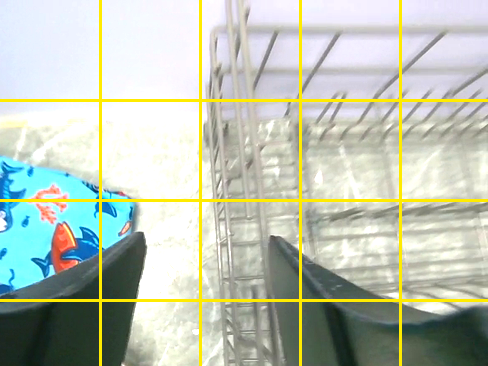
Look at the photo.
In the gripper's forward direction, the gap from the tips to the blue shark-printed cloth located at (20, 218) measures 13.2 cm.
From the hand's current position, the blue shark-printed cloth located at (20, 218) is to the left.
